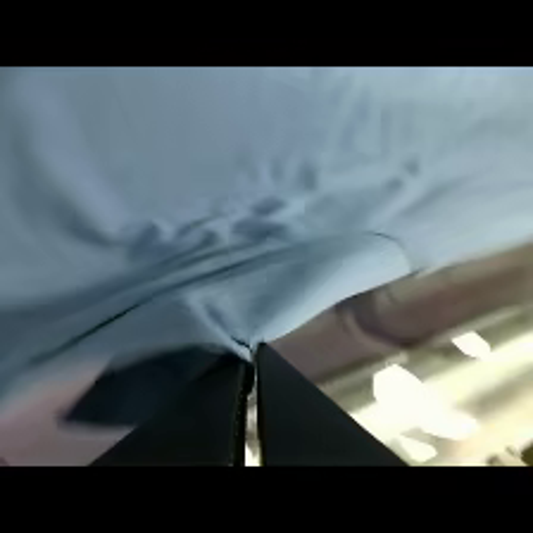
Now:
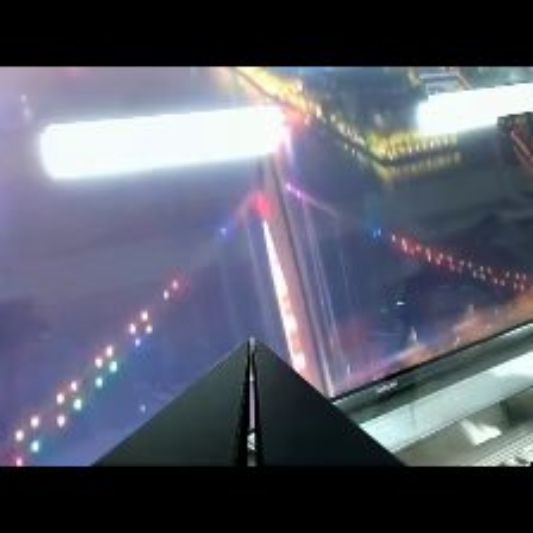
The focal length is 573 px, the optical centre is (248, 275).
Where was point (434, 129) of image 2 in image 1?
out of view
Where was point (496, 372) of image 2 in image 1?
[503, 351]
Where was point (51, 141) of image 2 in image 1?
out of view
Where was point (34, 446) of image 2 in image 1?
out of view
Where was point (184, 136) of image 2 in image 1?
out of view
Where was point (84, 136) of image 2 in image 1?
out of view
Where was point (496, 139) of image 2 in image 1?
out of view
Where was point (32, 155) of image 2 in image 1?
out of view
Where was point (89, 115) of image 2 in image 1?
out of view
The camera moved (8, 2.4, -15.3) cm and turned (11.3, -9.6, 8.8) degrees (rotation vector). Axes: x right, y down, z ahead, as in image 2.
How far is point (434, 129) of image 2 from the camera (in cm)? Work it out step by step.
In image 1: out of view, so can't triangulate
Depth by eye ≈ 60.4 cm
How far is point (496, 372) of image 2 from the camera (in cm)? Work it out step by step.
In image 1: (503, 351)
Lens distortion: small
With the camera's turn undone = (503, 351) rotated by (-11.3, 9.6, -8.8) degrees = (663, 430)
Parallax in x = 663 - 496 = 167 px
Pixels from centre = 663 - 248 = 415 px
Depth = (focal length · move right - pixels from centre · move ahead) / parallax = (573 · 8 - 415 · (-15.3)) / 167 = (4584 - (-6349.5)) / 167 = 10933.5 / 167 = 65.5 cm
